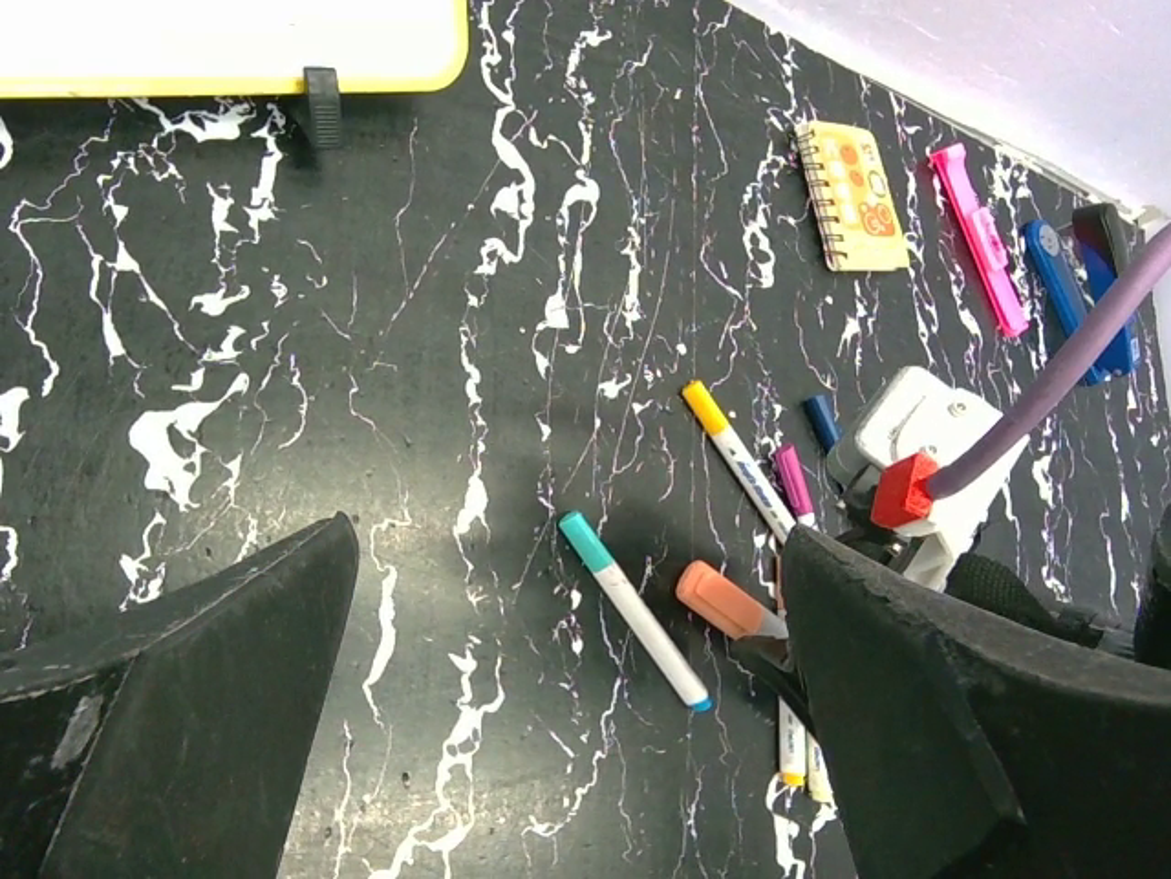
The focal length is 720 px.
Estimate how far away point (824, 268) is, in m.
0.478
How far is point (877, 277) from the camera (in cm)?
50.5
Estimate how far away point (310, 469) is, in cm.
29.6
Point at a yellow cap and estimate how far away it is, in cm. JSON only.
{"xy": [698, 394], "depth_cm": 39.5}
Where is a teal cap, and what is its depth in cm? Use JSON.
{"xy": [575, 526], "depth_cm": 34.3}
